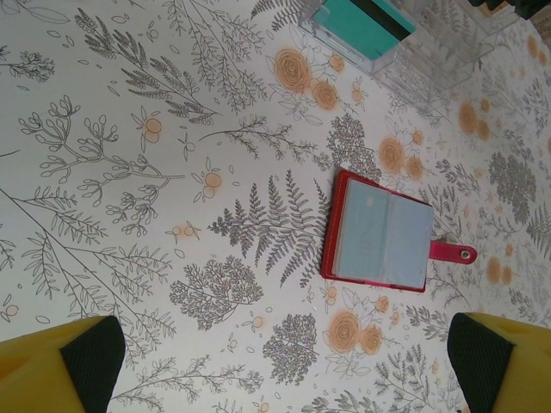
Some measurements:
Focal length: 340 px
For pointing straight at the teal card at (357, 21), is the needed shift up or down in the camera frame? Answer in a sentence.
Per the wrist feed, pointing the jaws at the teal card at (357, 21) needs a move up.
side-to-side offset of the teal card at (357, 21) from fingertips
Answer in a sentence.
Laterally, the teal card at (357, 21) lies away from the gripper tips by 7.0 centimeters right.
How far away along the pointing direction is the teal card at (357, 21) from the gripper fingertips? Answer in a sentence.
Along where the gripper points, the separation between its tips and the teal card at (357, 21) is 28.2 centimeters.
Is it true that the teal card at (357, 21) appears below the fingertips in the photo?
No.
